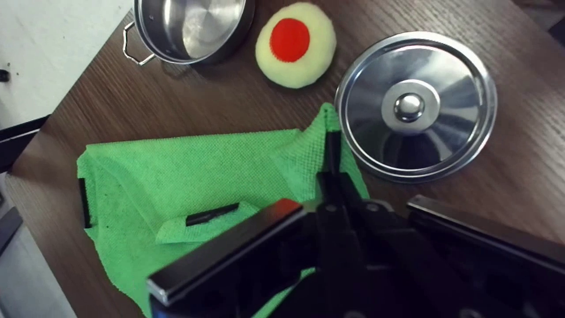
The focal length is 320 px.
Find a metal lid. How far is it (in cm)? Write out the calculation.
Position in the image: (410, 106)
Edge pixels: (384, 39), (451, 173)
Apparent span = √((451 − 384)² + (173 − 39)²) = 150 px
Actual span ≈ 9.7 cm
Distance = focal length × actual span / apparent span = 320 × 9.7 / 150 = 20.7 cm
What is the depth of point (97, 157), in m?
0.284
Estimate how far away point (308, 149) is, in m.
0.177
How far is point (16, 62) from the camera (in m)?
1.441
